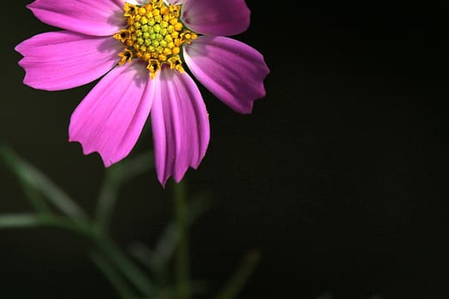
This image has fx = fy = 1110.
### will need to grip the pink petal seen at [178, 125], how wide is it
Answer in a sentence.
Edge to edge, the pink petal seen at [178, 125] spans 0.014m.

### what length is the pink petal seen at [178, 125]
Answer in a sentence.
Judging from the image, the pink petal seen at [178, 125] is about 0.028m long.

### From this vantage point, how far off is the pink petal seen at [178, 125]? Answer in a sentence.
The distance between the lens and the pink petal seen at [178, 125] is 0.283m.

